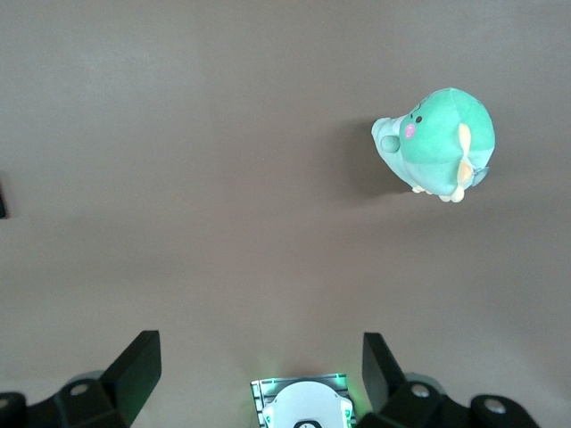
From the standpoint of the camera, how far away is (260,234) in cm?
60.7

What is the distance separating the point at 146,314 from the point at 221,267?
0.182 meters

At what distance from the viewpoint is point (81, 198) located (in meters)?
0.589

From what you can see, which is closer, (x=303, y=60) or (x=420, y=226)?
(x=303, y=60)

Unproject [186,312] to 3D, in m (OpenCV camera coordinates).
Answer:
(-0.193, 0.187, 0.661)

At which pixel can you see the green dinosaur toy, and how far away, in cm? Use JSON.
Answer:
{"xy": [437, 143], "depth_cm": 38.3}

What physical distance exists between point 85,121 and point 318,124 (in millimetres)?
374

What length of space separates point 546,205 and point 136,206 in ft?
2.307

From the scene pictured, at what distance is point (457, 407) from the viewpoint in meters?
0.104

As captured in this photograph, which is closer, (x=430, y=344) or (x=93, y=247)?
(x=93, y=247)

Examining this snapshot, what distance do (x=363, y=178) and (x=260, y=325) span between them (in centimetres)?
34.1

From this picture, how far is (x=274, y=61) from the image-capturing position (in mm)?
519

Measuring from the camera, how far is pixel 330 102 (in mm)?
538

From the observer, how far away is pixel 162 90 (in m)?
0.533

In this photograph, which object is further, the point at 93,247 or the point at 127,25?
the point at 93,247

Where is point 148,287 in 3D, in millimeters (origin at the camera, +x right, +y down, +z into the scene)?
(-261, 135, 644)

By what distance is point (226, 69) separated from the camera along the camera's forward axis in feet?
1.716

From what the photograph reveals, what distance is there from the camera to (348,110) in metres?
0.541
